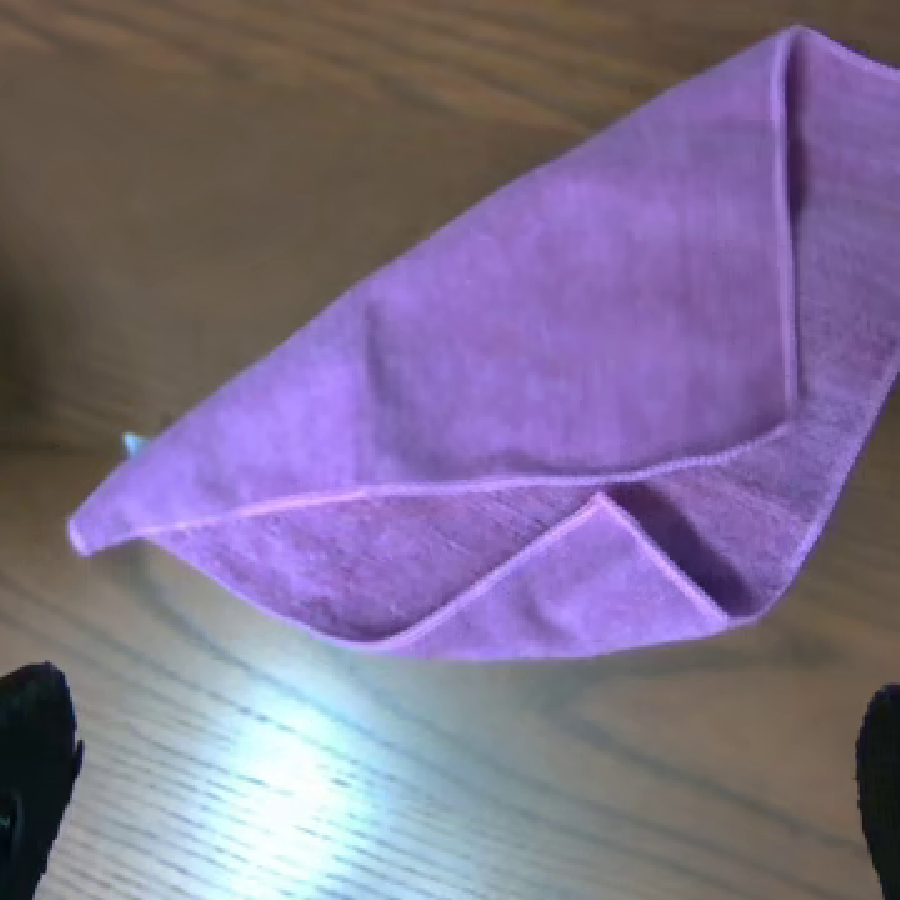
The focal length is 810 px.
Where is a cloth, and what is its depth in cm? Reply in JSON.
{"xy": [516, 473], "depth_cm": 31.8}
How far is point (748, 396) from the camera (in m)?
0.30
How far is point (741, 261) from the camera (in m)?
0.30
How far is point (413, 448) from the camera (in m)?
0.32
